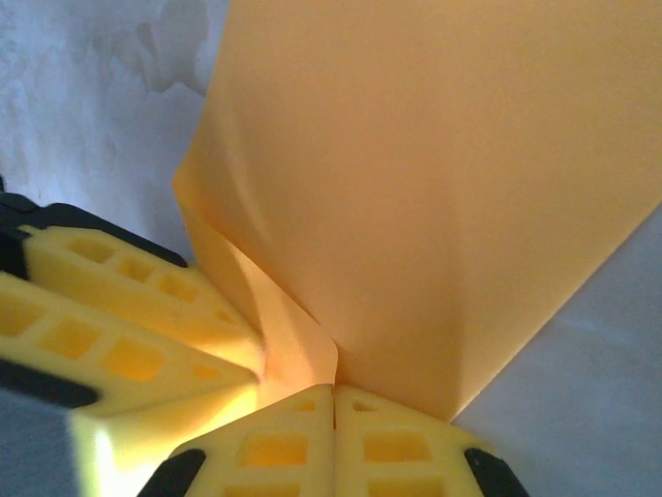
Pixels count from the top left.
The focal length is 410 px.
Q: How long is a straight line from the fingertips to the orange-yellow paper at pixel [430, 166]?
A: 0.058 m
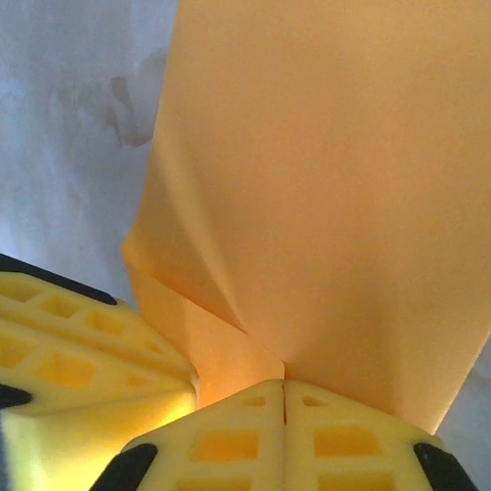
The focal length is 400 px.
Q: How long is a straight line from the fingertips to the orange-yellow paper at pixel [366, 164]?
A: 0.056 m
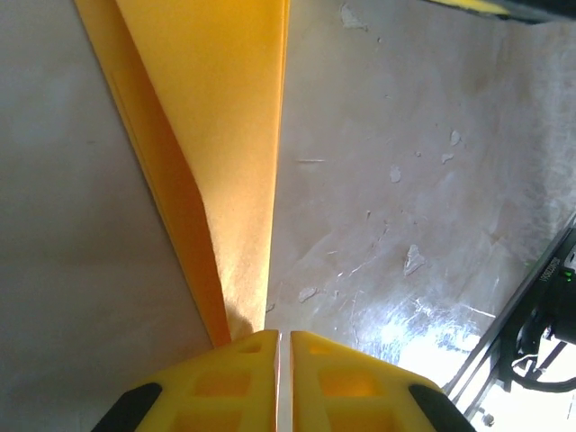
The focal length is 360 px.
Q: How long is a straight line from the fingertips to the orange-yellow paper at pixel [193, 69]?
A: 0.070 m
